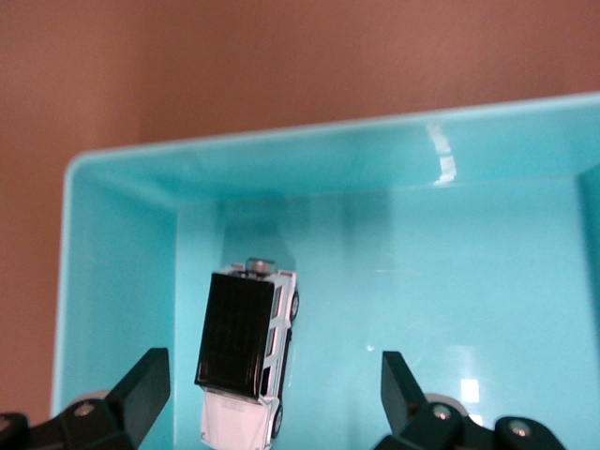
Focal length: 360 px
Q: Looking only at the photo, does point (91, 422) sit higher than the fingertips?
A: No.
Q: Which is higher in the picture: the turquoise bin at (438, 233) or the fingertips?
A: In the picture, the turquoise bin at (438, 233) appears higher than the fingertips.
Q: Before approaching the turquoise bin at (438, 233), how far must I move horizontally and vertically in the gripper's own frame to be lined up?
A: Move 10.6 centimeters to the right and 4.4 centimeters up.
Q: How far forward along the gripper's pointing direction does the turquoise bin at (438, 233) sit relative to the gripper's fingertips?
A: About 9.3 centimeters, forward only.
